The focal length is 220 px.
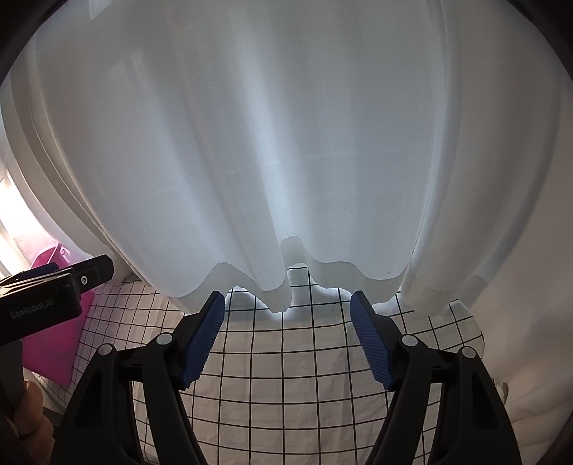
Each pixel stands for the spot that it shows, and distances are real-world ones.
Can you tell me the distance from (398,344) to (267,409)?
0.245m

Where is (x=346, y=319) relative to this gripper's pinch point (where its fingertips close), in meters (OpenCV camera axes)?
(0.084, 0.073, 0.169)

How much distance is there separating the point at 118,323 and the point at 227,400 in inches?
12.41

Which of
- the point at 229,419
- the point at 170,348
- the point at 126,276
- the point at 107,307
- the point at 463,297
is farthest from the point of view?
the point at 126,276

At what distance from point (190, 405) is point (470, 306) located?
18.13 inches

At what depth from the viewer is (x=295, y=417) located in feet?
0.703

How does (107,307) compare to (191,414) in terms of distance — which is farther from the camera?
(107,307)

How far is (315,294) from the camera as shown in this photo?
339 millimetres

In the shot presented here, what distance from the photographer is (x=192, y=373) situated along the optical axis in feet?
0.219

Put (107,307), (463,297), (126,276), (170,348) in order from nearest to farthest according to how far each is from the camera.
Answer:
(170,348)
(463,297)
(107,307)
(126,276)

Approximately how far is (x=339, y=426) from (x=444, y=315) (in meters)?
0.222

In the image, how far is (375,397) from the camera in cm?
21.2

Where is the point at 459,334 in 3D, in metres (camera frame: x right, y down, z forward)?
(0.258, 0.137, 0.236)

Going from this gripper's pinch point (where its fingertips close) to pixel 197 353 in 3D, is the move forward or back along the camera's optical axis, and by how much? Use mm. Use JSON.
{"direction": "back", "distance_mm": 54}

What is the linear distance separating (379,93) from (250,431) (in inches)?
15.28

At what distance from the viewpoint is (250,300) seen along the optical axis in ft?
1.157

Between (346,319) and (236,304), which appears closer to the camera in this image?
(346,319)

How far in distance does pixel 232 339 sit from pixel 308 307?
127 millimetres

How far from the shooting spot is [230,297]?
0.362 meters

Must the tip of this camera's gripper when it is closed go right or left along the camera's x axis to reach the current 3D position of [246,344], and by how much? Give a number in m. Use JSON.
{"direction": "left", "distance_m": 0.063}

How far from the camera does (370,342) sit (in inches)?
3.39

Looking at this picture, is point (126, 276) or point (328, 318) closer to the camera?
point (328, 318)

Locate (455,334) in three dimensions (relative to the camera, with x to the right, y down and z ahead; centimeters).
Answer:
(25.0, 13.6, 23.9)

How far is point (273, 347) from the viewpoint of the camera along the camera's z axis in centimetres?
29.0

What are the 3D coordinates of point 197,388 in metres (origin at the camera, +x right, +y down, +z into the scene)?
(-0.134, 0.215, 0.256)

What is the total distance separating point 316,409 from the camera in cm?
21.8

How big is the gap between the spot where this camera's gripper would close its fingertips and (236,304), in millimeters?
248
